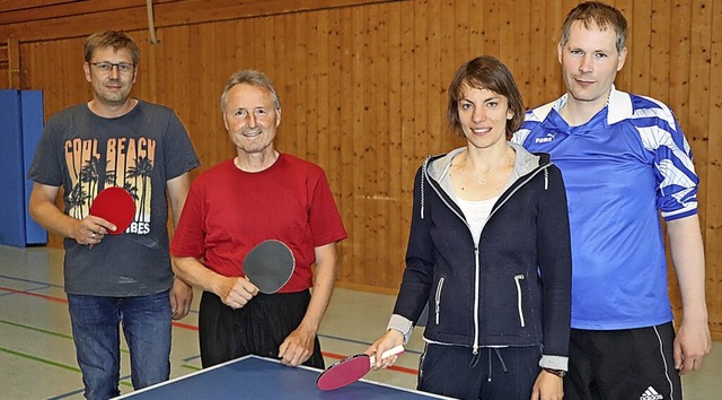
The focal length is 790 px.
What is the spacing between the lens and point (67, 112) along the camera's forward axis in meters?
3.05

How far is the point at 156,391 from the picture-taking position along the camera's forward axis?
2.05 m

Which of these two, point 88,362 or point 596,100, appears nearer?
point 596,100

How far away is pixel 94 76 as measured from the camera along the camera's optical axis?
9.59 feet

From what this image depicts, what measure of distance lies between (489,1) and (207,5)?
139 inches

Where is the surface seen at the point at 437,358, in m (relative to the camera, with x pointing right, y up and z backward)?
(0.21, -0.43, -2.15)

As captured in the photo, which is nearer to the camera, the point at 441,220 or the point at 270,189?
the point at 441,220

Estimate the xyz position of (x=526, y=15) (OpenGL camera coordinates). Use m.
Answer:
(1.37, 1.53, -6.52)

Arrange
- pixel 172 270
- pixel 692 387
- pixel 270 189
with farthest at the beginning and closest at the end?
1. pixel 692 387
2. pixel 172 270
3. pixel 270 189

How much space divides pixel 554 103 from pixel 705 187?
3.96 m

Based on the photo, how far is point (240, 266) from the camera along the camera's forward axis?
247 centimetres

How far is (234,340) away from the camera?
2535 millimetres

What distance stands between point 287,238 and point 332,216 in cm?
18

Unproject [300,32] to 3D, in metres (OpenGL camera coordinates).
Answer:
(-0.62, 1.72, -8.06)

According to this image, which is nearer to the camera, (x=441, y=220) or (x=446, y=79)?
(x=441, y=220)

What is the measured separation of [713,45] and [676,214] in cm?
397

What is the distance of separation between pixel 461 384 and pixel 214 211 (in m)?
0.96

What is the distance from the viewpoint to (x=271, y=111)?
8.16 feet

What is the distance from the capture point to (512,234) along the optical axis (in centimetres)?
205

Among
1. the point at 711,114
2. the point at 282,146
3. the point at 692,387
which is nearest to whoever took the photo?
the point at 692,387

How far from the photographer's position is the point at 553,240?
2062mm

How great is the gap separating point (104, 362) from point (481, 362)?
1.57 meters

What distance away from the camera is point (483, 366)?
6.84 feet
